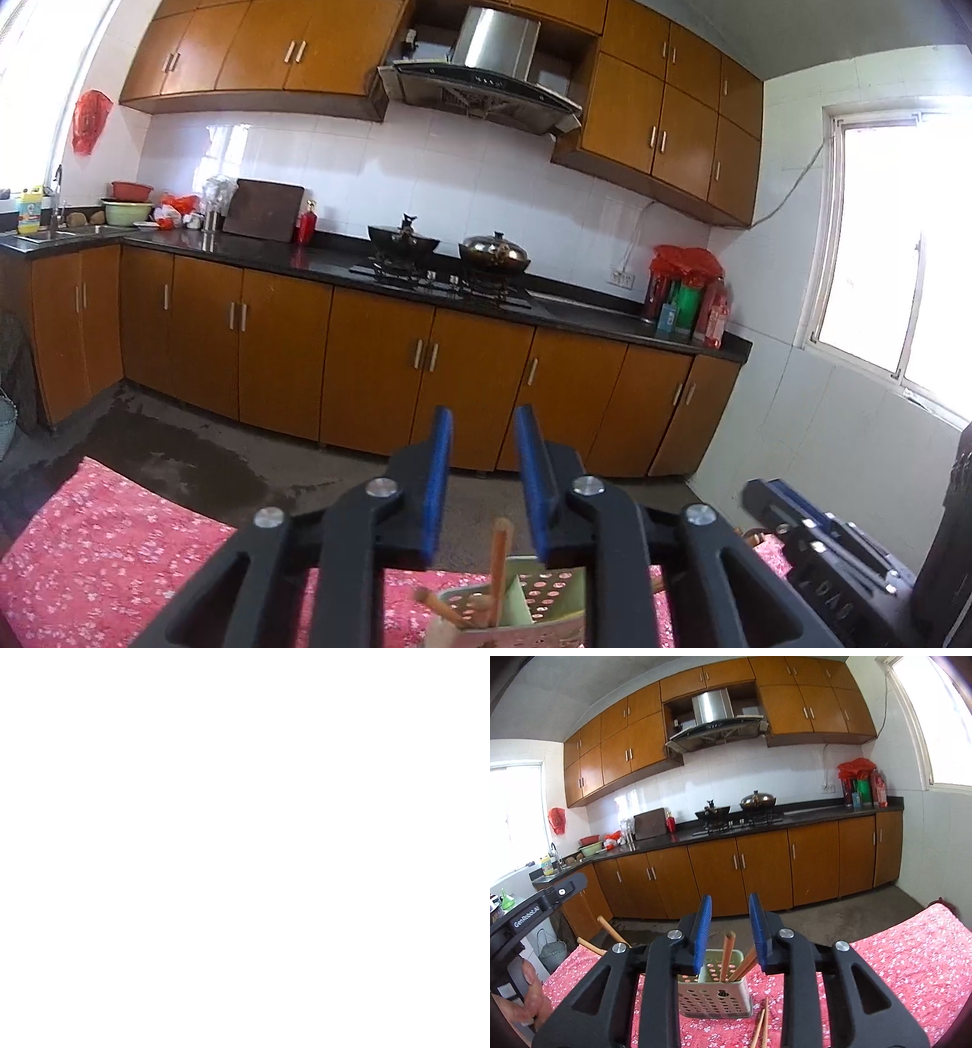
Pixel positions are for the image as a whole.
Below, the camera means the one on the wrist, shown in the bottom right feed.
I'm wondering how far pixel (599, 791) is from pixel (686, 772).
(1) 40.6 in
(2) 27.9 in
1
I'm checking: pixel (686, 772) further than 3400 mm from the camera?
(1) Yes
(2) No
2
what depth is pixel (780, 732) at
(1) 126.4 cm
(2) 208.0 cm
1
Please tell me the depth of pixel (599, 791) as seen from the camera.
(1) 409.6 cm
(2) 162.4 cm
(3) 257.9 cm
2
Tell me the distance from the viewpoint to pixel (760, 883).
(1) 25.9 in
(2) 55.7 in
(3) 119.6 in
2
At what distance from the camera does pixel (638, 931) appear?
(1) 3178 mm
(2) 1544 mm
2
